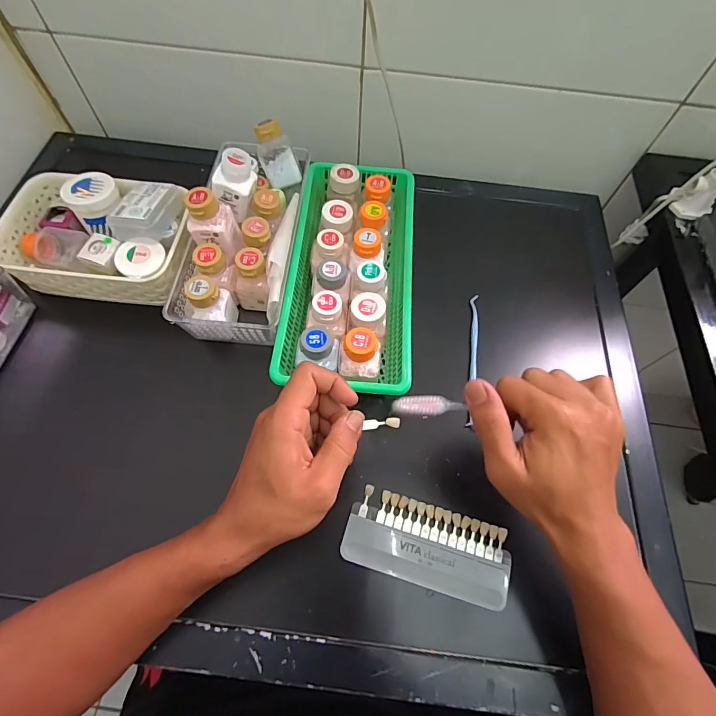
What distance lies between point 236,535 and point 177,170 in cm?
72.4

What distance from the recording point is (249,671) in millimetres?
314

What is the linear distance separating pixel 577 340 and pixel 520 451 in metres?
0.573

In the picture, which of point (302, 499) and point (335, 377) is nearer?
point (302, 499)

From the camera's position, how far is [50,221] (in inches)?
18.51

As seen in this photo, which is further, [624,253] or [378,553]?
[624,253]

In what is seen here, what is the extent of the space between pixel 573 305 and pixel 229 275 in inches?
25.33

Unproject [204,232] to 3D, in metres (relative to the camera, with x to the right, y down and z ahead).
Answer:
(-0.159, -0.130, 0.411)

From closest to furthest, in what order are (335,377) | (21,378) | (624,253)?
(335,377)
(21,378)
(624,253)

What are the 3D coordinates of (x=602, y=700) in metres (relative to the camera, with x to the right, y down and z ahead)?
(0.177, 0.248, 0.285)

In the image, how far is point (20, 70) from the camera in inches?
21.53

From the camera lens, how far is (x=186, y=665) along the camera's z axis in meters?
0.318

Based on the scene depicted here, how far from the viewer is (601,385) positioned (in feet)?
1.054

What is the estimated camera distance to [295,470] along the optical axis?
0.278m

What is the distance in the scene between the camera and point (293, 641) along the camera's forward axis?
32.4 cm

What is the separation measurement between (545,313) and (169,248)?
0.685 m

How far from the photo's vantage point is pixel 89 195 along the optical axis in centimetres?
43.9

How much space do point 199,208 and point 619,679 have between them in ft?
1.674

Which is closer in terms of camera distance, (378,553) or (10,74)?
(378,553)

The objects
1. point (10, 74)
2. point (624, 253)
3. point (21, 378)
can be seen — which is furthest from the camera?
point (624, 253)

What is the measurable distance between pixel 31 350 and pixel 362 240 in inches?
15.28

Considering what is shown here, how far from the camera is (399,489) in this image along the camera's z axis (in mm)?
378

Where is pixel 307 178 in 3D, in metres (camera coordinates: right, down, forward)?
(-0.061, -0.216, 0.477)
